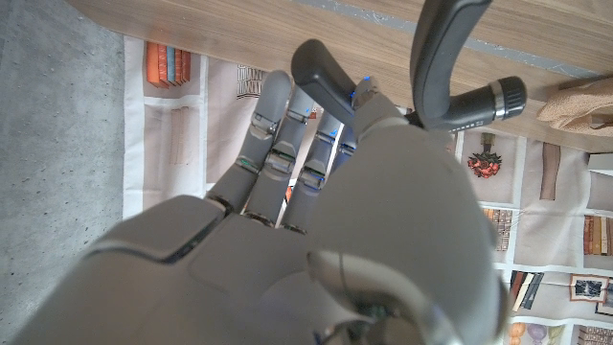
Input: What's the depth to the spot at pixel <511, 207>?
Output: 59.6cm
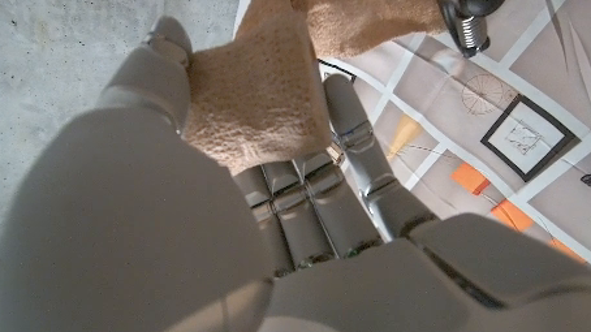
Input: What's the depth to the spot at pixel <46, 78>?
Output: 73.1cm
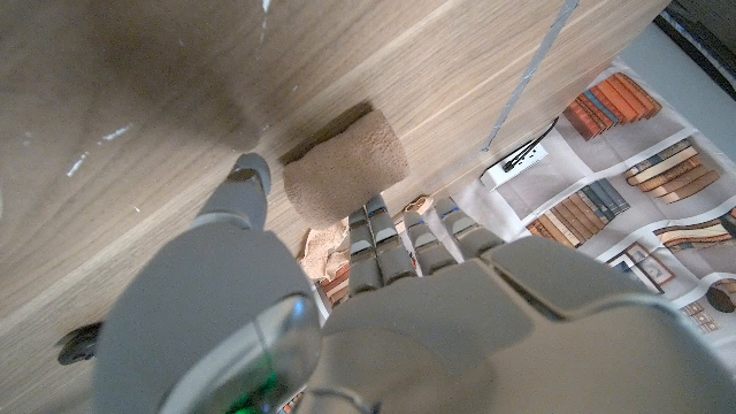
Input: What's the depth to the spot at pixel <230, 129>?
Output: 12.8cm
